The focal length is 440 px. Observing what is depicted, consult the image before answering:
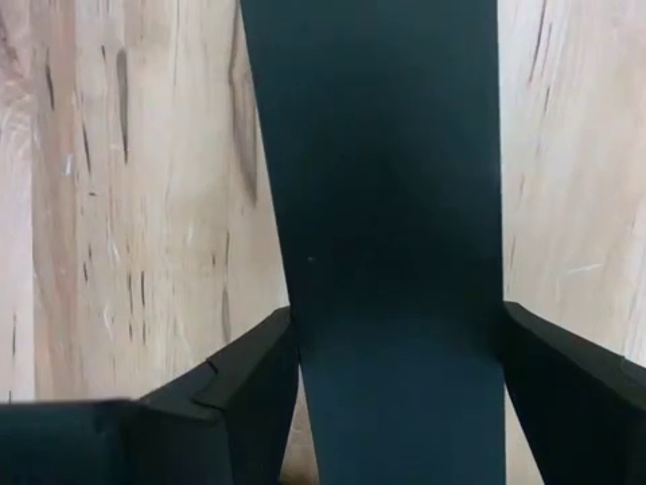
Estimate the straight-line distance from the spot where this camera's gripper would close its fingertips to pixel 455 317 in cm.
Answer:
1.4

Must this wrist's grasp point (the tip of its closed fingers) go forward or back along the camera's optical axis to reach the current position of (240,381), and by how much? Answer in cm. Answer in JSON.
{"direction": "back", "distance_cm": 4.2}

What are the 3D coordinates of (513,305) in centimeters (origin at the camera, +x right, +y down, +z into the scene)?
(4.6, 1.5, 10.2)

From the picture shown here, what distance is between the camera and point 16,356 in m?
0.140

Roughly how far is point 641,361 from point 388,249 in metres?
0.108

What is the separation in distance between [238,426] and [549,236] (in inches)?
4.40

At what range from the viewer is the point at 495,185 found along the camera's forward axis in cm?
9.3

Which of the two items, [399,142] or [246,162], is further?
[246,162]

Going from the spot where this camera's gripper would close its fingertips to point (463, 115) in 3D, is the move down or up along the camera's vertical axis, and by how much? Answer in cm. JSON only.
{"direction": "up", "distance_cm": 4.6}

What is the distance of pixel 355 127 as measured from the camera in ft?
0.306

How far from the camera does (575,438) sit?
6.9cm

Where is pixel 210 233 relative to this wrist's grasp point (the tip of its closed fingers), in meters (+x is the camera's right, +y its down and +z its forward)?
(-0.052, -0.022, 0.025)

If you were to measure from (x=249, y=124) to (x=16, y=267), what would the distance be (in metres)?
0.081

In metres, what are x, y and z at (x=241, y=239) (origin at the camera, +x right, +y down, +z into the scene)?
(-0.024, -0.001, 0.133)

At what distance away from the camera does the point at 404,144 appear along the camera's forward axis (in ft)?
0.305

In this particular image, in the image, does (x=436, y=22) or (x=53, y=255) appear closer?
(x=436, y=22)

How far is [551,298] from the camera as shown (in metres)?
0.135

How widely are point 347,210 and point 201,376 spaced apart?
4.7cm

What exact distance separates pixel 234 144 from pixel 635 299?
138mm

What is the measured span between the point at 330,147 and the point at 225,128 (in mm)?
45

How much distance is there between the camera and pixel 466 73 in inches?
3.45

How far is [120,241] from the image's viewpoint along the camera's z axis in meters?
0.133

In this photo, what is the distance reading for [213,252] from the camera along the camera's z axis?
0.439 feet

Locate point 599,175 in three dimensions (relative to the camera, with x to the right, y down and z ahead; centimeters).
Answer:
(8.7, -2.1, 13.1)

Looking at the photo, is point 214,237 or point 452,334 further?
point 214,237
